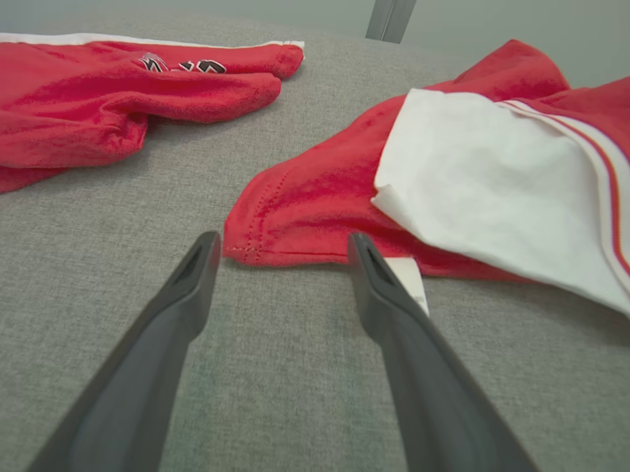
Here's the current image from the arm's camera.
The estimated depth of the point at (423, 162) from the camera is 16 centimeters.
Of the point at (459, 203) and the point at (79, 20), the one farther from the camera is the point at (79, 20).
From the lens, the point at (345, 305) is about 14 centimeters away.
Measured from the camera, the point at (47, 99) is 14 centimeters away.
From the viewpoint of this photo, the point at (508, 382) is 14 centimeters away.
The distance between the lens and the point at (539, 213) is 15 centimeters.
